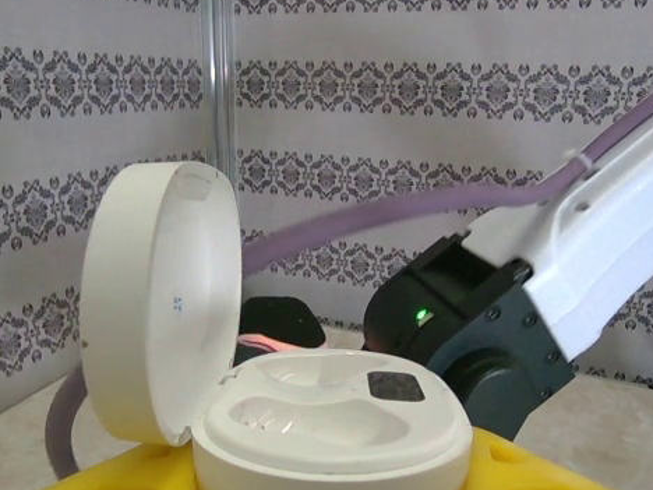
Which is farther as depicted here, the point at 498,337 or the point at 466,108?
the point at 466,108

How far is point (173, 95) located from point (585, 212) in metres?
0.69

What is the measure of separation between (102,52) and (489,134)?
0.50 metres

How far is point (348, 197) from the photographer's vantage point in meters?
0.84

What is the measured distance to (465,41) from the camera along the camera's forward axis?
0.72m

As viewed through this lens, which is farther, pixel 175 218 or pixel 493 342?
pixel 493 342

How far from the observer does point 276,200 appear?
0.89 m

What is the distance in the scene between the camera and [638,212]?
0.22m

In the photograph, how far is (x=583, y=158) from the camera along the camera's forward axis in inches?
9.51

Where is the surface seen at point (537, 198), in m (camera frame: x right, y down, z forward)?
(0.091, -0.020, 0.236)

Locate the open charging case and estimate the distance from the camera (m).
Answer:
[332, 447], 0.065 m

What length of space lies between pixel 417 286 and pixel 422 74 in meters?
0.57

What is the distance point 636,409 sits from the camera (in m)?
0.61

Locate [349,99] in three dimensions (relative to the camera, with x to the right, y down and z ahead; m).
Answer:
(0.033, -0.210, 0.803)

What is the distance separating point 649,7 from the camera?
2.103 ft

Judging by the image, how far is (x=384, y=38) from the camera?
0.76 m

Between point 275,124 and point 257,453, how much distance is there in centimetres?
82.3

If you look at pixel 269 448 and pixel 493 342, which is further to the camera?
pixel 493 342
